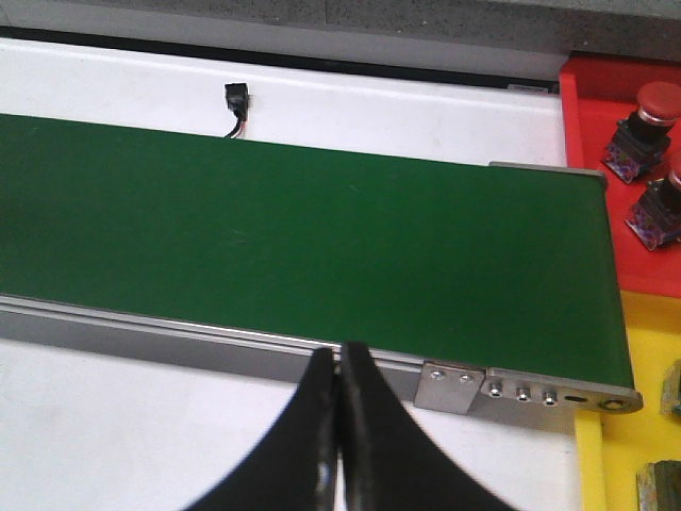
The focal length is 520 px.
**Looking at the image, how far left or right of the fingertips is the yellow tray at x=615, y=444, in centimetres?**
right: 16.5 cm

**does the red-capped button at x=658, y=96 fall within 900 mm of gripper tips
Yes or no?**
yes

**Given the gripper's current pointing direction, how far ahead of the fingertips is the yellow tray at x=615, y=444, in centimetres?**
16.2 cm

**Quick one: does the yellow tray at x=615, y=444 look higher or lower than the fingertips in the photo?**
lower

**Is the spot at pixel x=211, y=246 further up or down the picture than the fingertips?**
up

